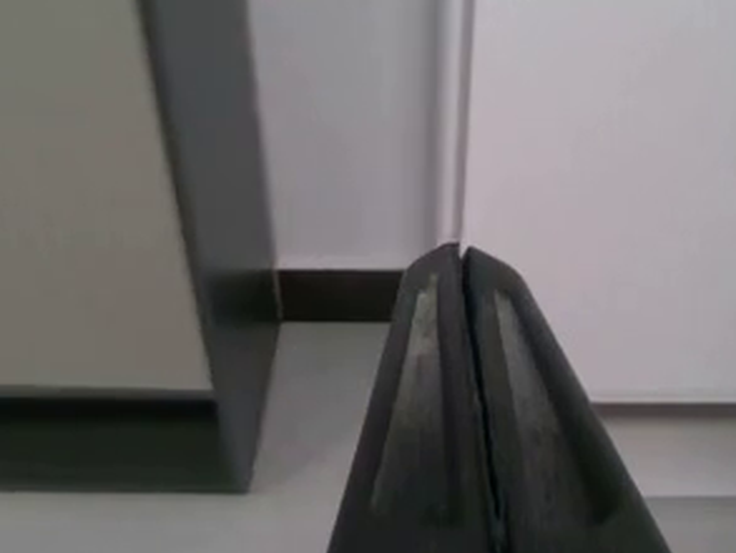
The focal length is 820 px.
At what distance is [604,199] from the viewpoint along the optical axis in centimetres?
63.4

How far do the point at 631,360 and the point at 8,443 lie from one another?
2.086 ft

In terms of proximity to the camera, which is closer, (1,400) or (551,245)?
(551,245)

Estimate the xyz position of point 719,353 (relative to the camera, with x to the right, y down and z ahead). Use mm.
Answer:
(316, 69, 726)

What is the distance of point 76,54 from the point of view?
0.571 metres

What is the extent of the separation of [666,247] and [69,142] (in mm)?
469

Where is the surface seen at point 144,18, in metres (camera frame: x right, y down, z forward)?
(-0.148, -0.170, 0.554)

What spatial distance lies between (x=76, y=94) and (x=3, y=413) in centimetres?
46.0

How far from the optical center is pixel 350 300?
1060 millimetres

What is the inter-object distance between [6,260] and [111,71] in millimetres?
199

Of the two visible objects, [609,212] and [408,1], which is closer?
[609,212]

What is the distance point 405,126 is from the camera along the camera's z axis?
92.4 centimetres

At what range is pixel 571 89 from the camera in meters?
0.583

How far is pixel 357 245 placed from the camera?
1021mm

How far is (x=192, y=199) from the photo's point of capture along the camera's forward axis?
0.645 m

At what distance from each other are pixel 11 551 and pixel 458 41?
2.135 ft

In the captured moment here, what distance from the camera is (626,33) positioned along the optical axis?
0.559m

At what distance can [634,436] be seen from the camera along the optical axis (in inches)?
34.26

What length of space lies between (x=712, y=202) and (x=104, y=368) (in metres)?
0.536

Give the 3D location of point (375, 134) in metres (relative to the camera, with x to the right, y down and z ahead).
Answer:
(0.008, -0.159, 0.934)

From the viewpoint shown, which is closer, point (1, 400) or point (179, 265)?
point (179, 265)
